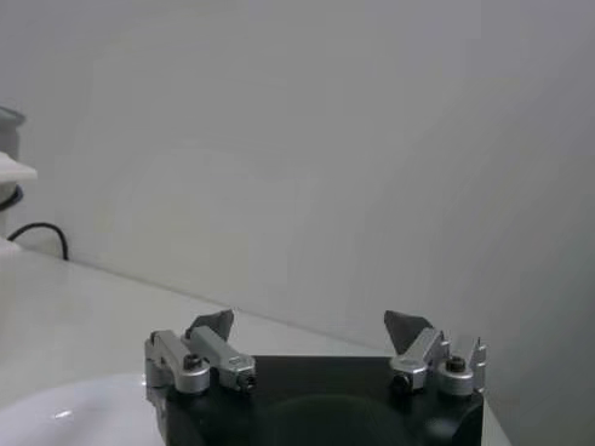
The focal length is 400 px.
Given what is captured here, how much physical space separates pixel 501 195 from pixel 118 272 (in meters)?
0.550

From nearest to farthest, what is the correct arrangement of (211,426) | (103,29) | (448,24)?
(211,426)
(448,24)
(103,29)

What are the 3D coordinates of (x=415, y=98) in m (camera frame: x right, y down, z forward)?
(0.144, -0.153, 0.490)

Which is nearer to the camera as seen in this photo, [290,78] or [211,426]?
[211,426]

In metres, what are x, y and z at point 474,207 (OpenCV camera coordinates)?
(0.223, -0.019, 0.502)

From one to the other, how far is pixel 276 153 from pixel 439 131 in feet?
0.681

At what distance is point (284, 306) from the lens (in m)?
0.567

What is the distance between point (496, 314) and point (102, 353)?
48.0 cm

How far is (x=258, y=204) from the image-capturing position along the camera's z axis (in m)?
0.548

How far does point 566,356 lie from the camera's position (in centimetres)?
52.0

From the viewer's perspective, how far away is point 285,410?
0.130 meters

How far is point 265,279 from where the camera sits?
22.25 inches

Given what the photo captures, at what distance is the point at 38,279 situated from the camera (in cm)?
52.9

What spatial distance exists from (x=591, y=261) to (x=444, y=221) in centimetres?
18.5

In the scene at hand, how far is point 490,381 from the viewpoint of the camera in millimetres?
543

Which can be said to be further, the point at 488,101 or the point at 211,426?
the point at 488,101

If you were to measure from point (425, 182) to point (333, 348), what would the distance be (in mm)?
250

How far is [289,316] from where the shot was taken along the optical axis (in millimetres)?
568

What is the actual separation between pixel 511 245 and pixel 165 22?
0.541m

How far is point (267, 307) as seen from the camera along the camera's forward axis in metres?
0.572

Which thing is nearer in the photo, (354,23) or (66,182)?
(354,23)

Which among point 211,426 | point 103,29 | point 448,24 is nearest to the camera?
point 211,426

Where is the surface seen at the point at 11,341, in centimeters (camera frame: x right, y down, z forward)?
(-28.9, 11.9, 39.2)
